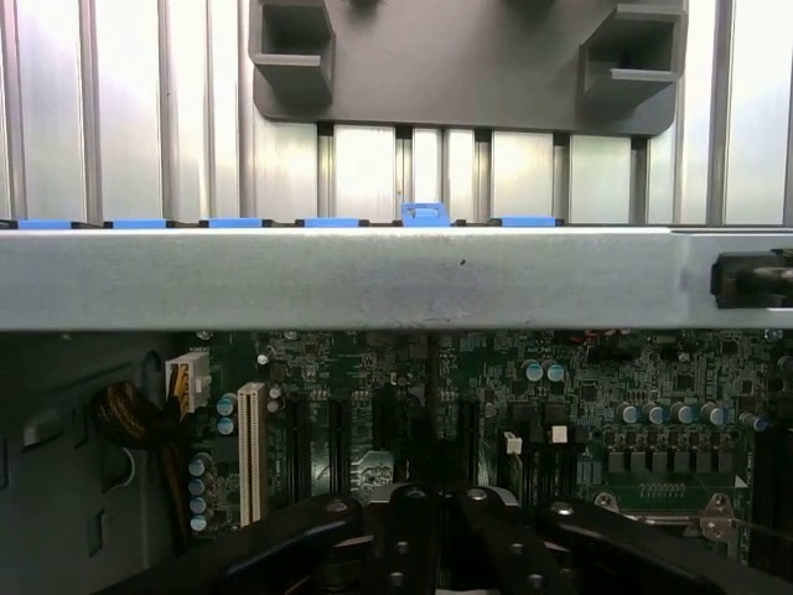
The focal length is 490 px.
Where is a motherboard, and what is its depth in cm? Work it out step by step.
Position in the image: (635, 422)
Endpoints: (191, 445), (753, 445)
Span in the image = 753 - 191 = 562 px
True span ≈ 27.2 cm
Distance from the camera = focal length · true span / span in the image = 490 · 27.2 / 562 = 23.7 cm
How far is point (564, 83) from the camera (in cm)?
23.8
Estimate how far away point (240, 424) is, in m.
0.22
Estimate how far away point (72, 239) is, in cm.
7.9
